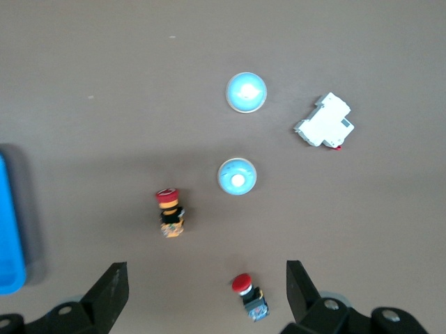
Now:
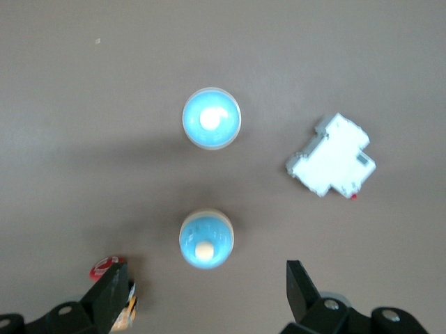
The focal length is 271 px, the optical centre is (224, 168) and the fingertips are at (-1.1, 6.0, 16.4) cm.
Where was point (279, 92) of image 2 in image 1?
[292, 77]
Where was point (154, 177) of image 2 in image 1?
[203, 132]
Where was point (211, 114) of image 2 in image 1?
[248, 88]
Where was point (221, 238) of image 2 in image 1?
[249, 174]
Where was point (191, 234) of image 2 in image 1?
[228, 171]
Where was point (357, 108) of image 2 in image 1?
[344, 91]
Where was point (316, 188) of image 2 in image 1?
[314, 142]
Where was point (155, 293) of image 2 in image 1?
[197, 217]
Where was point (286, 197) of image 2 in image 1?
[292, 150]
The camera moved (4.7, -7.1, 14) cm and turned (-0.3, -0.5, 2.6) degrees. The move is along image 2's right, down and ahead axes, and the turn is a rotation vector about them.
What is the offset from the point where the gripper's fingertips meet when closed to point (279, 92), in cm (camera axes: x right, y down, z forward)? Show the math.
Match in image 1: (292, 77)
Lens distortion: small
With the camera's turn undone = (292, 77) rotated by (0.3, 0.5, -2.6) degrees = (290, 72)
Shift in y = 72 - 92 = -20 px
Pixels from centre = 72 - 168 = -96 px
Depth = (focal length × move down - pixels from centre × move ahead) / shift = (271 × (-7.1) - (-96) × 14) / (-20) = (-1924.1 - (-1344)) / (-20) = -580.1 / (-20) = 29.0 cm
Right of the camera = (x - centre x) × depth / focal length = (279 - 224) × 29.0 / 271 = 5.9 cm
Down from the camera = (y - centre y) × depth / focal length = (92 - 168) × 29.0 / 271 = -8.1 cm
Offset = (right, down, depth) - fingertips = (5.9, -8.1, 29.0) - (-1.1, 6.0, 16.4) = (7.0, -14.1, 12.6) cm
Between the fingers? no
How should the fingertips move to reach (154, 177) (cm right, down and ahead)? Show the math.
Match in image 1: (203, 132)
Lens distortion: small
With the camera's turn undone = (203, 132) rotated by (0.3, 0.5, -2.6) degrees = (204, 132)
Shift in x = 204 - 154 = 50 px
Pixels from centre = 204 - 224 = -20 px
Depth = (focal length × move right - pixels from centre × move ahead) / shift = (271 × 4.7 - (-20) × 14) / 50 = (1273.7 - (-280)) / 50 = 1553.7 / 50 = 31.1 cm
Right of the camera = (x - centre x) × depth / focal length = (154 - 224) × 31.1 / 271 = -8.0 cm
Down from the camera = (y - centre y) × depth / focal length = (177 - 168) × 31.1 / 271 = 1.0 cm
Offset = (right, down, depth) - fingertips = (-8.0, 1.0, 31.1) - (-1.1, 6.0, 16.4) = (-6.9, -5.0, 14.7) cm
Between the fingers? no
